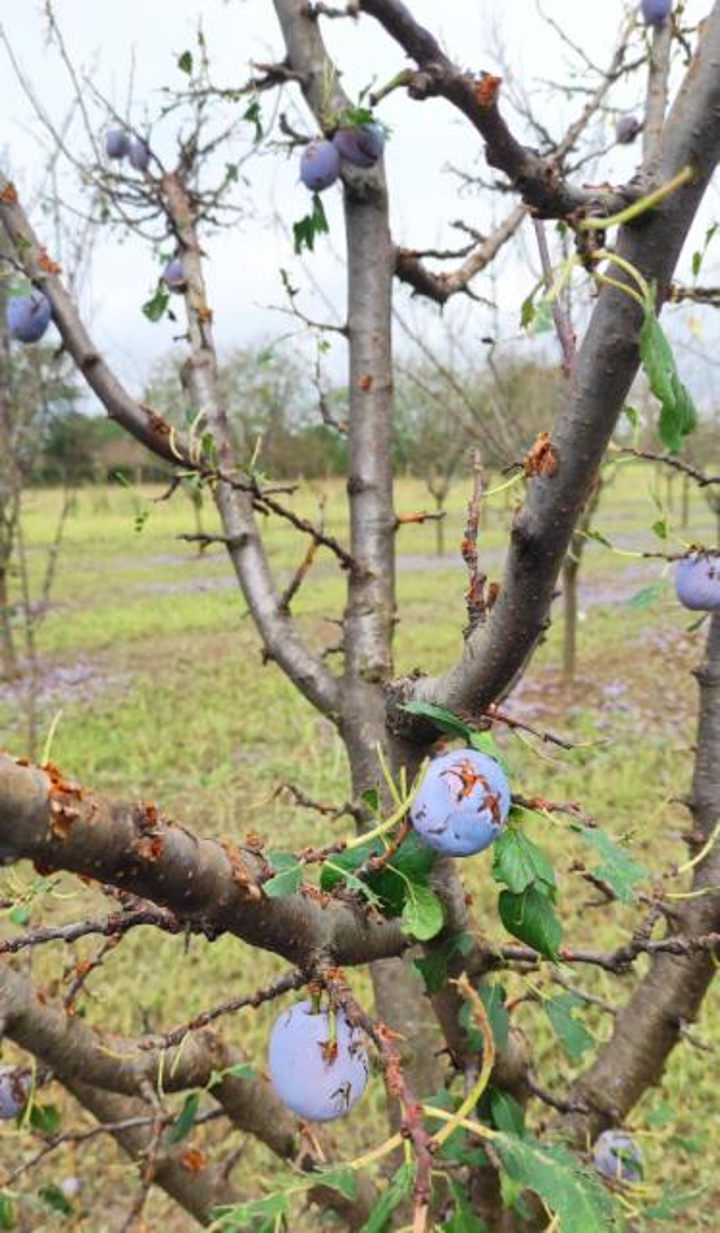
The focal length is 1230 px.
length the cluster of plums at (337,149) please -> 2.5in
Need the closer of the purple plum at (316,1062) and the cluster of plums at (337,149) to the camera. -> the purple plum
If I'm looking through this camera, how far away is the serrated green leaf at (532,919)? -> 19.2in
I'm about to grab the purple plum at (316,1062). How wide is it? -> 1.7in
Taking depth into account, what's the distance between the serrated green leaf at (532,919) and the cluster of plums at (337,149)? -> 21.7in
